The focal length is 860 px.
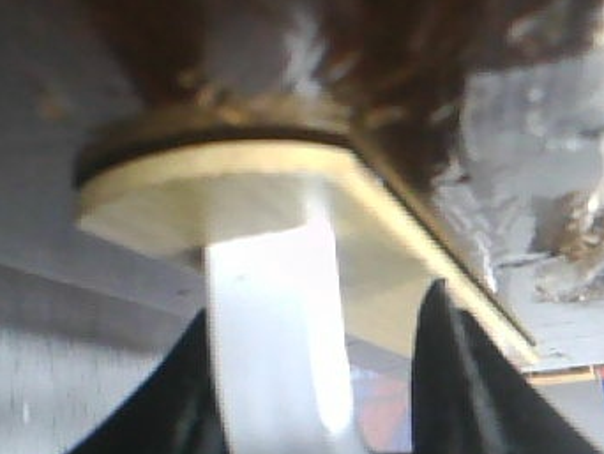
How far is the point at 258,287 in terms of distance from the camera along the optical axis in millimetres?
99

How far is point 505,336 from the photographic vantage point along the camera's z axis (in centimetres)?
23.2

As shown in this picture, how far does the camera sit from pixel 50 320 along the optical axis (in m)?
0.314

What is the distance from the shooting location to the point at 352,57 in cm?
7.6

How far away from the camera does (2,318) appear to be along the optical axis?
0.291m

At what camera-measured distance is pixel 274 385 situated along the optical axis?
96mm

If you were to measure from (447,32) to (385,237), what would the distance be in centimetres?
4.0

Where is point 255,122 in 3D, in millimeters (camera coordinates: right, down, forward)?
(-5, -10, 86)

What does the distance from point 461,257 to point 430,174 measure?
4.2 cm

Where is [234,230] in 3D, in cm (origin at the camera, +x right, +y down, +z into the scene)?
(-0.8, 0.0, 10.0)

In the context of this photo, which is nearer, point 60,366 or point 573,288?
point 573,288

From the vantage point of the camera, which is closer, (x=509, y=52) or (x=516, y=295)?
(x=509, y=52)

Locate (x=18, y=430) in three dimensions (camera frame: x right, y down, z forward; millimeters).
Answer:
(-91, 65, 289)

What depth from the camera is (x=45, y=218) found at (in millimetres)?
110

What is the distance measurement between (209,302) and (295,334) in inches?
0.42

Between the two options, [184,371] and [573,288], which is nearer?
[184,371]

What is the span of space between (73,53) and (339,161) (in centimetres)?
2.9

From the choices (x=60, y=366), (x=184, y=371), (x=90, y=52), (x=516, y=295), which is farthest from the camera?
(x=60, y=366)

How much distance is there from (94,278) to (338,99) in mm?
71

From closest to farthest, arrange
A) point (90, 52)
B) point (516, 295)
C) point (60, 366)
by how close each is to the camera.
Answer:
point (90, 52) → point (516, 295) → point (60, 366)

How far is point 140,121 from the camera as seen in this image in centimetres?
8.4

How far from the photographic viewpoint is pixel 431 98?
0.085m

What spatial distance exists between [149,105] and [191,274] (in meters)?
0.061
